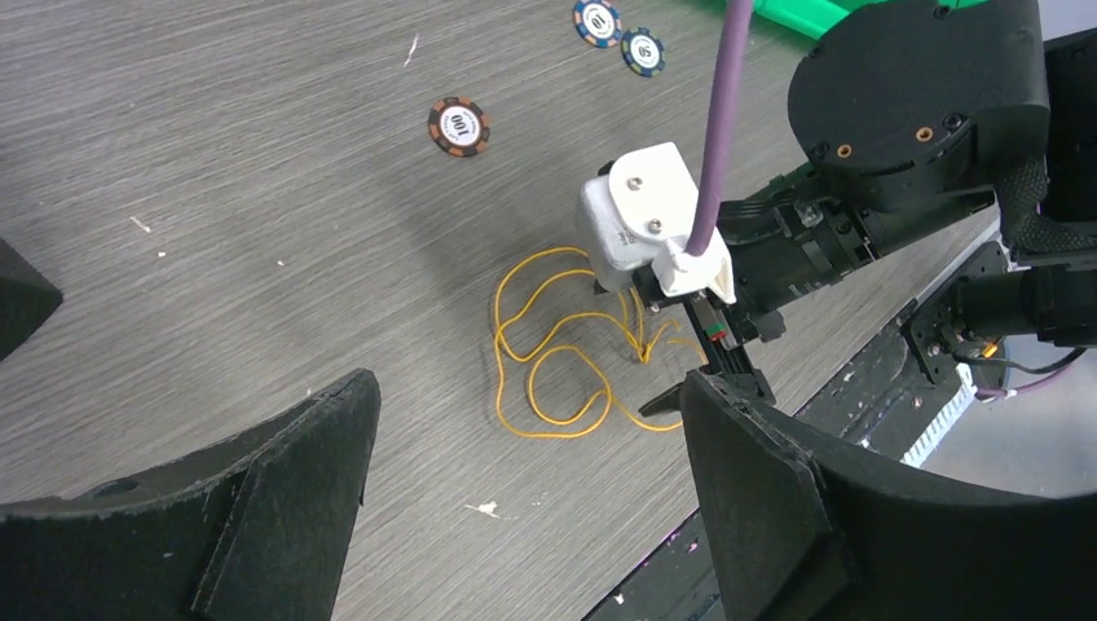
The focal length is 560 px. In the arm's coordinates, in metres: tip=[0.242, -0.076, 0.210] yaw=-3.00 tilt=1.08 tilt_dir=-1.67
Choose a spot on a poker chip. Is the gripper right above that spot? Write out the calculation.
Poker chip: at (458, 123)
Spot straight below the gripper: (400, 390)
Gap right in the picture ≈ 0.029 m
Gap up in the picture ≈ 0.172 m
Picture right, in the arm's axes = (cos(yaw), sin(yaw)) = (cos(-3.00), sin(-3.00)) = (-0.990, -0.141)
Picture up, in the arm's axes = (-sin(yaw), cos(yaw)) = (0.141, -0.990)
Move = gap right * picture right + gap up * picture up = 0.029 * (-0.990, -0.141) + 0.172 * (0.141, -0.990) = (-0.004, -0.174) m
Goal = tip + move = (0.242, -0.076) + (-0.004, -0.174) = (0.238, -0.250) m
Length of the move = sqrt((-0.004)^2 + (-0.174)^2) = 0.174 m
Lined up (within 0.02 m)? 0.174 >= 0.02, so no
